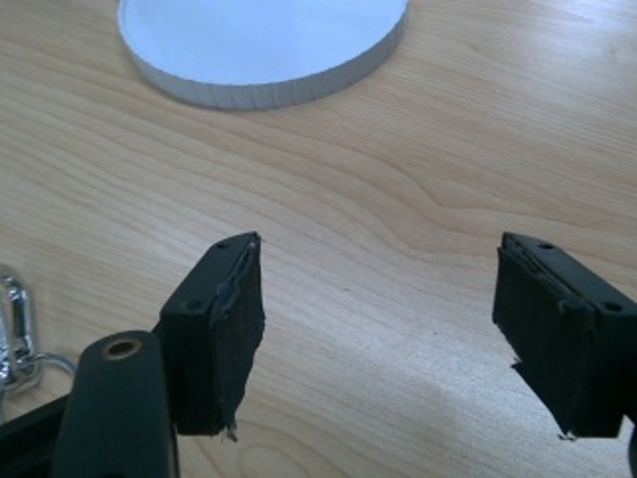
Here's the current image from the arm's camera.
How far away from the viewer does the clip located at (4, 323) sit?
16.0 cm
Which sits further from the lens, the surface at (86, 303) or the surface at (496, 118)?
the surface at (496, 118)
If I'm looking through this camera, how far away is the surface at (319, 98)?
22.4 cm
camera to the surface at (514, 170) distance pls
19.2 cm
Which is farther from the spot the photo was taken from, the surface at (409, 64) or the surface at (18, 399)?
the surface at (409, 64)
Calculate the distance from the clip located at (4, 323) to the surface at (18, 399).
2.7 cm
Depth to the surface at (476, 132), please.
20.5 cm
Calculate the distance from the surface at (86, 303) to the surface at (496, 118).
20.1 cm
